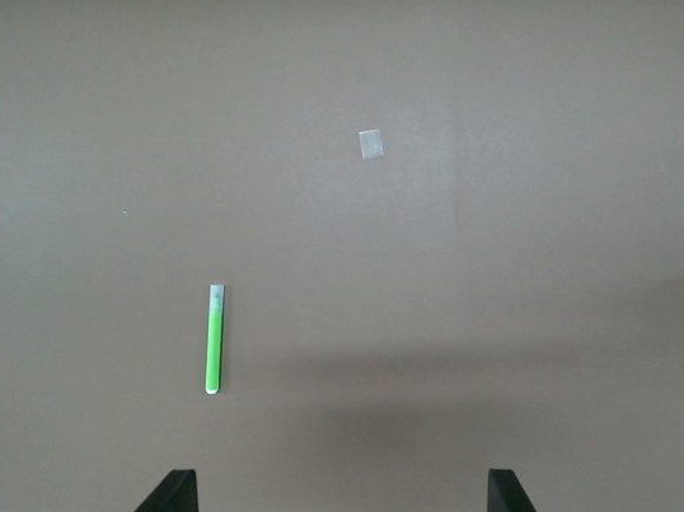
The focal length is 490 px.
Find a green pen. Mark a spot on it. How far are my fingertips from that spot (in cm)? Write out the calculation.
Where the fingertips would meet: at (344, 480), depth ≈ 16.4 cm
Green pen: at (216, 289), depth ≈ 58.3 cm
Ahead = object depth - fingertip depth = 58.3 - 16.4 = 41.9 cm
Right of the fingertips ≈ -17.7 cm
Down from the fingertips ≈ -6.8 cm
Straight-line distance = √(ahead² + right² + down²) = √(41.9² + (-17.7)² + (-6.8)²) = 46.0 cm
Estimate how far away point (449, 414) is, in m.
0.578
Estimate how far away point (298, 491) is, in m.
0.604
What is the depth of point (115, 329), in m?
0.601
